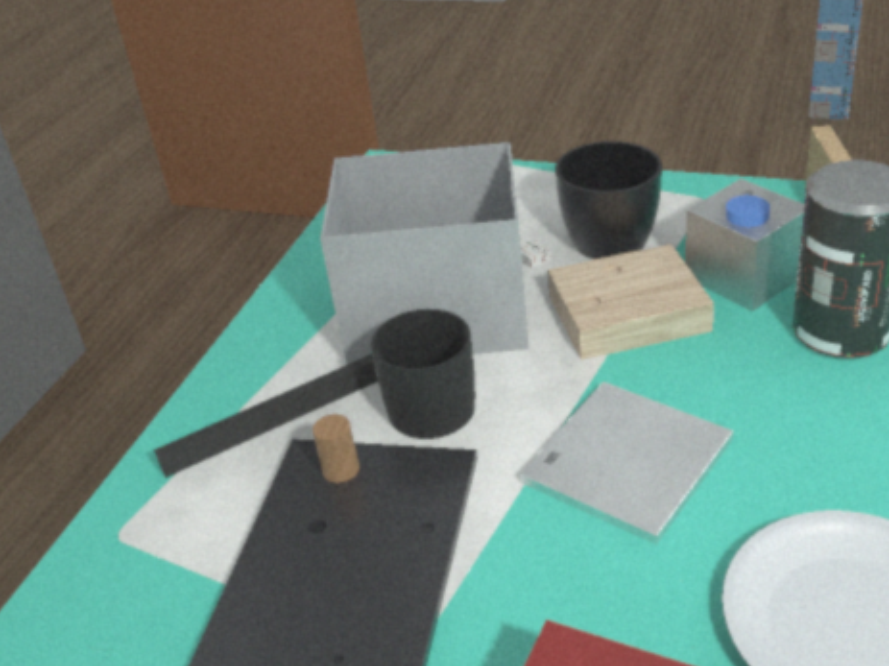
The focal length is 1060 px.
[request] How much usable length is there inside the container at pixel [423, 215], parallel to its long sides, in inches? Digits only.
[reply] 5
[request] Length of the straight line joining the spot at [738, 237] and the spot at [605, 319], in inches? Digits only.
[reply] 4
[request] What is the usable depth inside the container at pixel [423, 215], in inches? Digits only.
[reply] 4
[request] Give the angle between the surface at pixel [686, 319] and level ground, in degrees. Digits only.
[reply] 89
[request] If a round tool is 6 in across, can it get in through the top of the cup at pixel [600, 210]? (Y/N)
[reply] N
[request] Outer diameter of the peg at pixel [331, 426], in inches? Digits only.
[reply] 1
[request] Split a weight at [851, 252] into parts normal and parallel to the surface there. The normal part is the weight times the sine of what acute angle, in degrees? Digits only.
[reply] 0
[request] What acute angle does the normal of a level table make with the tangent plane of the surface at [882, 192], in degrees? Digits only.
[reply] 90
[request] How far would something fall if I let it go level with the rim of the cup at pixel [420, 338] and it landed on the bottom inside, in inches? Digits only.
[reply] 2
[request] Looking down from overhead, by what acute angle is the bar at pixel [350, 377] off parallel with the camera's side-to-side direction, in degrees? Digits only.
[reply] 30
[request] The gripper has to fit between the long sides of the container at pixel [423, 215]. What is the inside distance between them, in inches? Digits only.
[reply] 4
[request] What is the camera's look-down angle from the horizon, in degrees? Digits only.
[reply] 37
